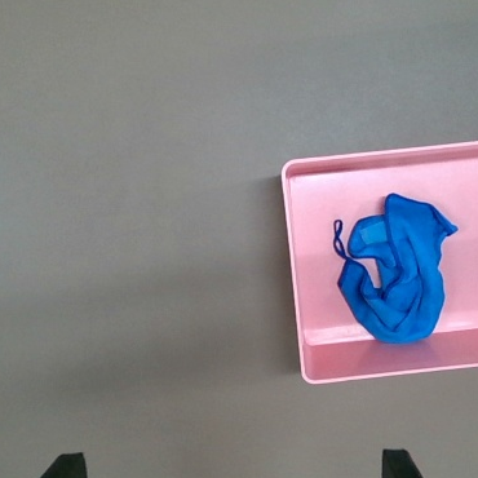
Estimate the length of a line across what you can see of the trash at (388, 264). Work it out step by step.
True size: about 17.7 cm
Endpoints: (375, 338), (401, 195)
Size in the image = sqrt((401 - 375)^2 + (338 - 195)^2) = 145 px
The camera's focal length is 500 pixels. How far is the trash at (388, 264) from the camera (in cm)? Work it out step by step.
Distance from the camera = focal length * true size / size in the image = 500 * 17.7 / 145 = 61.0 cm
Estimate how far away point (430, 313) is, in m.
0.604
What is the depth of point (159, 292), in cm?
63.6
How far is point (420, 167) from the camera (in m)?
0.602
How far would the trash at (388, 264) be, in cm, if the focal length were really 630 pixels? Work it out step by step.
Distance from the camera = focal length * true size / size in the image = 630 * 17.7 / 145 = 76.9 cm
